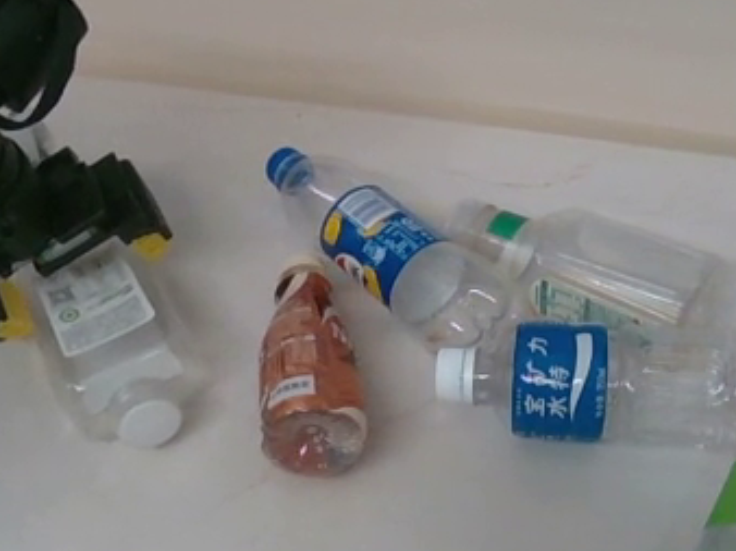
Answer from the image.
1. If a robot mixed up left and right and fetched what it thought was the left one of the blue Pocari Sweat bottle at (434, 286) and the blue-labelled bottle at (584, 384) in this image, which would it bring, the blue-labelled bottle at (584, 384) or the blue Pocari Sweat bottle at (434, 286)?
The blue-labelled bottle
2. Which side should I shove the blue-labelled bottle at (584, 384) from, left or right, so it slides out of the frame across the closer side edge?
Left
